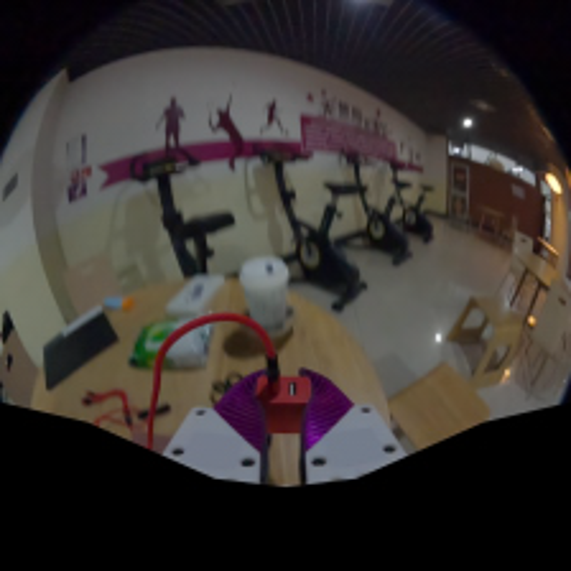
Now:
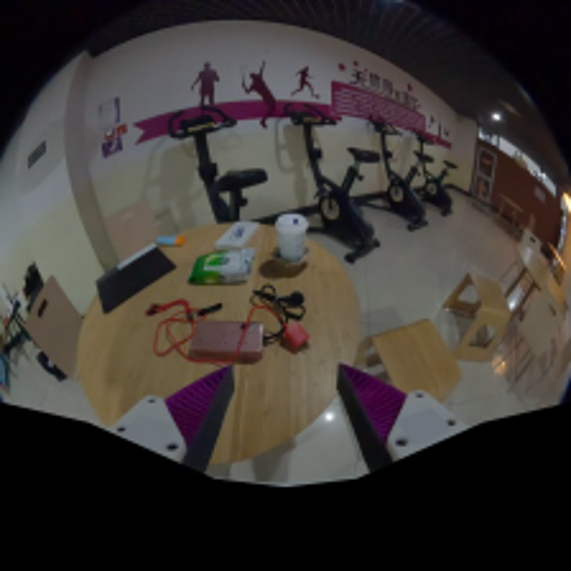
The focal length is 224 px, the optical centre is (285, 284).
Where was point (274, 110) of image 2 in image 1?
[242, 150]
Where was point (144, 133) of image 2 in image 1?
[108, 177]
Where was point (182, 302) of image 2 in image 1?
[120, 393]
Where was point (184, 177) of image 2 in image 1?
[150, 228]
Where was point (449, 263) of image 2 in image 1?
[443, 292]
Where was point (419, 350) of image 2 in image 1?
[442, 403]
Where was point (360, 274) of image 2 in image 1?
[351, 321]
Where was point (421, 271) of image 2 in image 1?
[416, 306]
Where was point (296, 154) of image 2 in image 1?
[269, 198]
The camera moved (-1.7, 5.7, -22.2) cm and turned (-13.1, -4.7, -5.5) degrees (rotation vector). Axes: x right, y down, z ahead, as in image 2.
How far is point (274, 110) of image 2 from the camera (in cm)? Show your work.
In image 1: (242, 150)
Lens distortion: too large to triangulate
Depth by eye: about 177.2 cm
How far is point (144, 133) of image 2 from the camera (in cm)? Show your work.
In image 1: (108, 177)
Lens distortion: too large to triangulate
Depth by eye: about 127.5 cm
